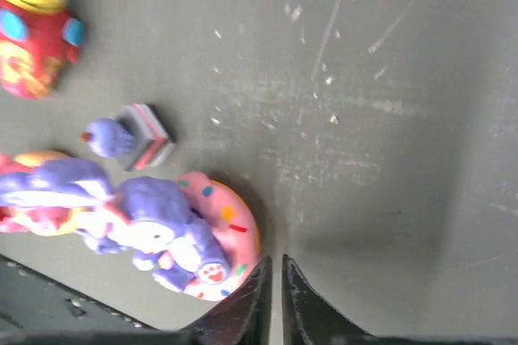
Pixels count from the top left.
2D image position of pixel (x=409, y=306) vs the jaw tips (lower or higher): lower
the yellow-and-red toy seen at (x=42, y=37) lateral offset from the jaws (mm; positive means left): 110
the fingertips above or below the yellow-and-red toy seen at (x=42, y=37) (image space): below
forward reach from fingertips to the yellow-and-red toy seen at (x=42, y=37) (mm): 89
